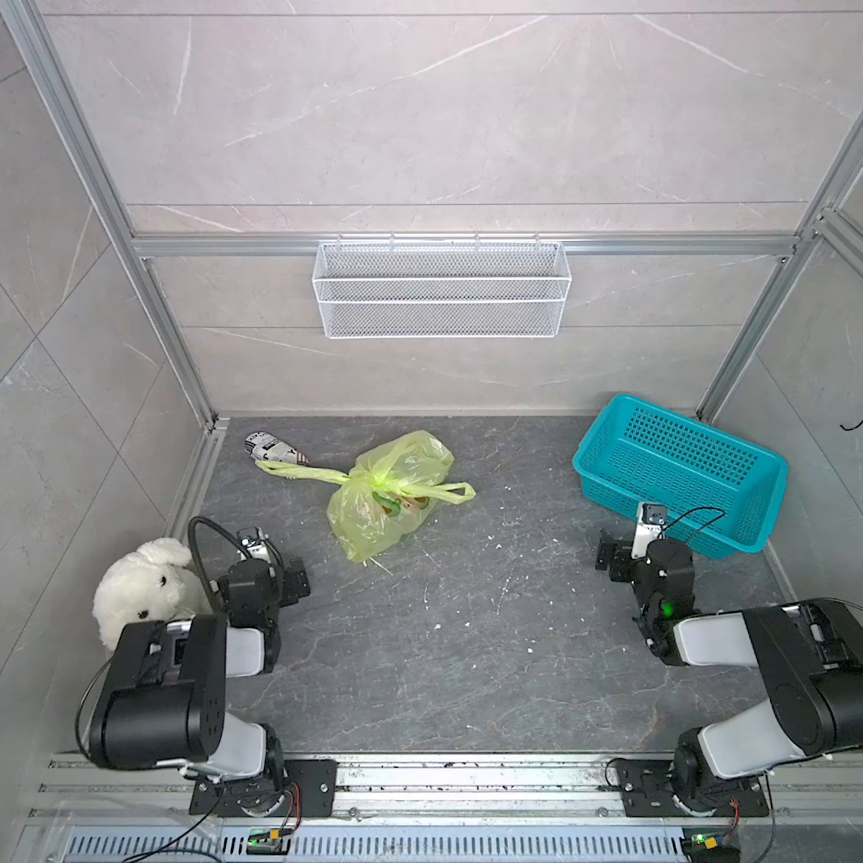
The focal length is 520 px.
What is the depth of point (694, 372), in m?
1.182
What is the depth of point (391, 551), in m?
1.000
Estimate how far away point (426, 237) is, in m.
0.918
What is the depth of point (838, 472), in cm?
90.2
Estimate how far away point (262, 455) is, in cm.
111.7
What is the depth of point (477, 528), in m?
1.038
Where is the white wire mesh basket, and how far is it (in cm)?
(506, 295), 90.0 cm
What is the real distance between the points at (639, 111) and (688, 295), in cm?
37.3
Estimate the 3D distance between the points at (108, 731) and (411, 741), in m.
0.477
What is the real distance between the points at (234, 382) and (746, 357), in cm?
112.0
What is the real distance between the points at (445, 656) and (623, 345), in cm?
73.2
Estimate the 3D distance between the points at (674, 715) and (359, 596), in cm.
54.9
